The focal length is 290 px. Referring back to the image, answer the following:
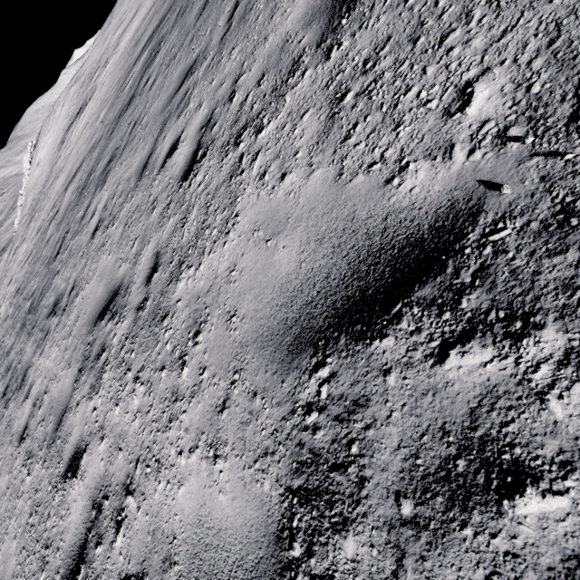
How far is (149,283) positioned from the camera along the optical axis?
3.30m

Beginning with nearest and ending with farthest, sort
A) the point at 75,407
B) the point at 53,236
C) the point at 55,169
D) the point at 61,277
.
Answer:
the point at 75,407 → the point at 61,277 → the point at 53,236 → the point at 55,169

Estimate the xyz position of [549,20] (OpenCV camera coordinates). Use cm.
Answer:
(105, -109, 117)

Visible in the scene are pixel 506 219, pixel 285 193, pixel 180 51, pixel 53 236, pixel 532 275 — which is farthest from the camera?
pixel 53 236

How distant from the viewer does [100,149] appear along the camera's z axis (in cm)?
1002

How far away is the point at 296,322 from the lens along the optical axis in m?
1.62

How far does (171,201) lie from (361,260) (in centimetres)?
296

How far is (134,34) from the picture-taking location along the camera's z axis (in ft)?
53.0

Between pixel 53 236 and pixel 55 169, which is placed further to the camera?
pixel 55 169

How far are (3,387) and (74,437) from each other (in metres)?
7.91

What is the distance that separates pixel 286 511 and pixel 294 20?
152 inches

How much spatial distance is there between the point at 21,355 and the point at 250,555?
9843 millimetres

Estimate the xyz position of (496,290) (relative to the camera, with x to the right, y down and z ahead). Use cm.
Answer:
(73, 0, 102)

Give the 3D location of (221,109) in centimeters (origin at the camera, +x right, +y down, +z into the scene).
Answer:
(-79, -210, 336)

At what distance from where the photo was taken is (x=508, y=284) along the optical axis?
1005 millimetres

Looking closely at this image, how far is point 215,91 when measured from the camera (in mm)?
3705

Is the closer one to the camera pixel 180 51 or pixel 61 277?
pixel 180 51

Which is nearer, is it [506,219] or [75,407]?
[506,219]

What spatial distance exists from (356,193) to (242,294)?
39.4 inches

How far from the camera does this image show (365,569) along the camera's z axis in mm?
1046

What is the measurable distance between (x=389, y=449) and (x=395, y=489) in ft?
0.42

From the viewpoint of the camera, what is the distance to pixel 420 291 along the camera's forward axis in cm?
120

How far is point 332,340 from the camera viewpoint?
142 centimetres
